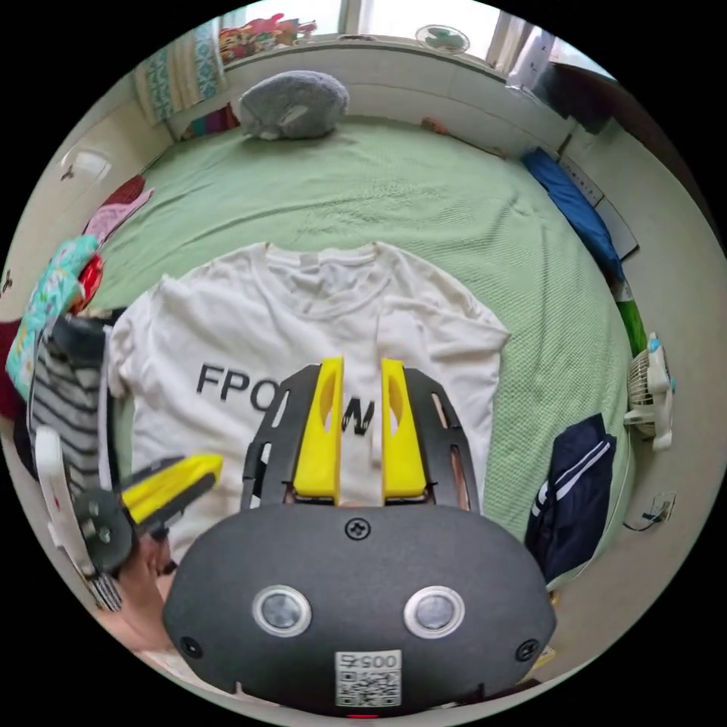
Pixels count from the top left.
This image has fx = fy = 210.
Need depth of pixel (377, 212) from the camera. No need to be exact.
37 centimetres.
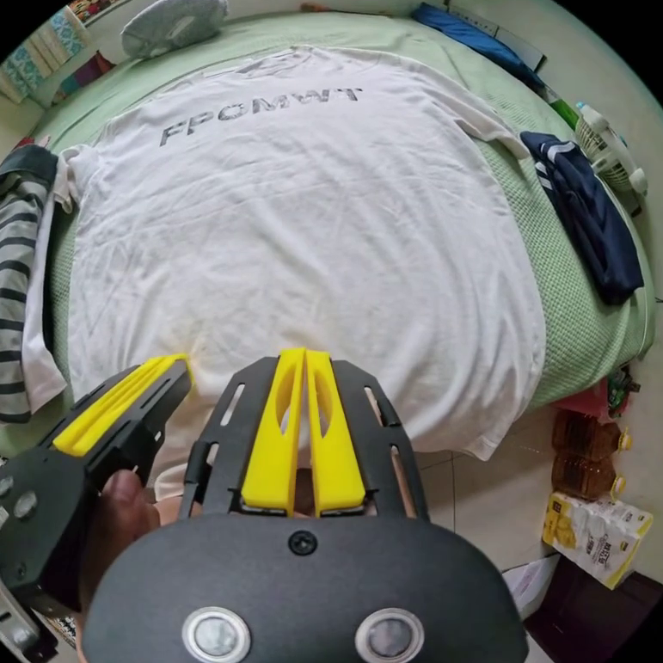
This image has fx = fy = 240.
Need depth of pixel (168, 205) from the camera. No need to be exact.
23 centimetres.
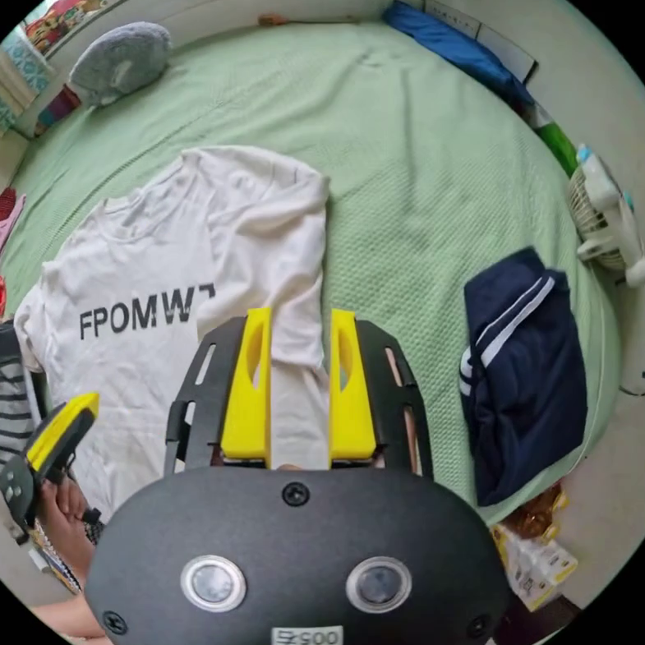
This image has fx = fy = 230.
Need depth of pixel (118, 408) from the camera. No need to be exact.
25 centimetres.
